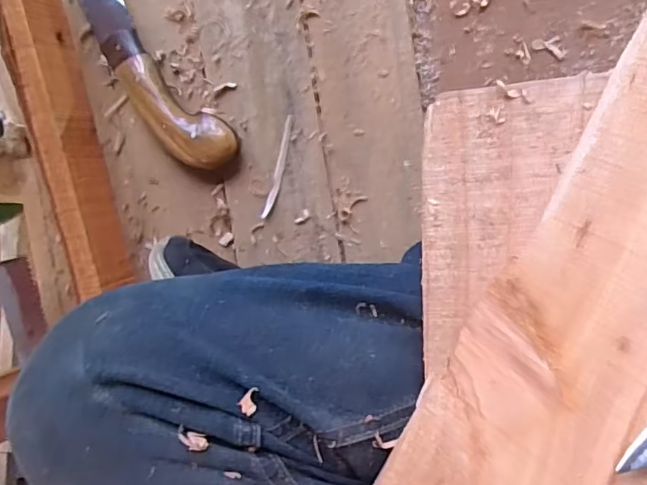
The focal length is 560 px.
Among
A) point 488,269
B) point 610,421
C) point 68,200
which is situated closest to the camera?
point 610,421

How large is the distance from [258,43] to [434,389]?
0.332 meters

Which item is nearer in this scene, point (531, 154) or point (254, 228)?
point (531, 154)

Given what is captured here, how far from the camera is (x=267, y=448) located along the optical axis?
0.849ft

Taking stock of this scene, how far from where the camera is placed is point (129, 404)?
252mm

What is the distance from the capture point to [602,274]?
0.237 meters

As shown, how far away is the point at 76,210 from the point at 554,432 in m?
0.357

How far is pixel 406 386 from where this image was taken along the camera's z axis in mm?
295

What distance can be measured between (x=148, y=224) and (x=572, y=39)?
38.6 centimetres

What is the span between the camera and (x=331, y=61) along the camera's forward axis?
1.531ft

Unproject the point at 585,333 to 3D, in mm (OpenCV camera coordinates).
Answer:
(113, 39, 235)

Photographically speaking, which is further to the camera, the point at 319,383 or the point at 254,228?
the point at 254,228

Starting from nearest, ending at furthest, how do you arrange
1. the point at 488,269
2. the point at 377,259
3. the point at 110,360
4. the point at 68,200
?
the point at 110,360 → the point at 488,269 → the point at 68,200 → the point at 377,259

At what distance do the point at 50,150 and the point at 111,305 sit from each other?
0.203 metres

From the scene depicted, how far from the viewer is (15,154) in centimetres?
52.5

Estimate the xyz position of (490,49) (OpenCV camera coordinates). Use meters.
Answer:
(0.134, -0.154, 0.442)

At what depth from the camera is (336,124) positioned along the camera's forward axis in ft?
1.544

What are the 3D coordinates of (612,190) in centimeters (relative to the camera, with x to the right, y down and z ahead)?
(13.0, -2.3, 24.5)

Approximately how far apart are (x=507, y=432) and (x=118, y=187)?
0.394m

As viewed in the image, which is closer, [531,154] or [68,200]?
[531,154]

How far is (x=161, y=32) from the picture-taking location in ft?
1.624

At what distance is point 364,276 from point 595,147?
0.478 feet

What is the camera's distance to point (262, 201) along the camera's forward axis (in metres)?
0.485
